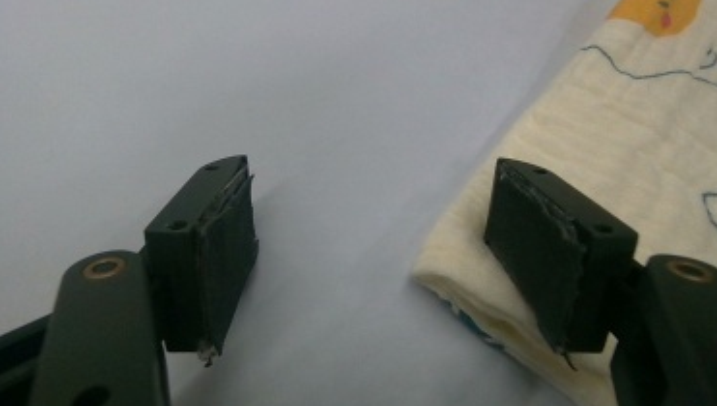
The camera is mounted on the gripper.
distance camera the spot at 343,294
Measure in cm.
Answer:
10.2
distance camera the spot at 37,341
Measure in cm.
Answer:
6.2
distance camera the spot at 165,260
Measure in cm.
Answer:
7.0
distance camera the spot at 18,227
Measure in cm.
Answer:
10.2
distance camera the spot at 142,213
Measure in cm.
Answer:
10.8
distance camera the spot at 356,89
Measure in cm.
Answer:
13.6
